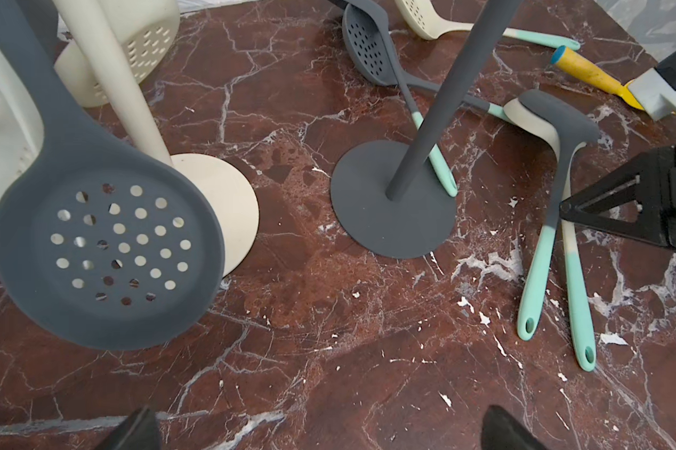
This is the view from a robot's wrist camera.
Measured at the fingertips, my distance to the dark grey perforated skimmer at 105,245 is 5.8 inches.
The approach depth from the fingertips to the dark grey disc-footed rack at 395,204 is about 11.5 inches.
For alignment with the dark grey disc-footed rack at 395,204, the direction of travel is right.
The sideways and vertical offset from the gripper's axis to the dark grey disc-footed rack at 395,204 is 3.1 inches to the right and 2.7 inches down.
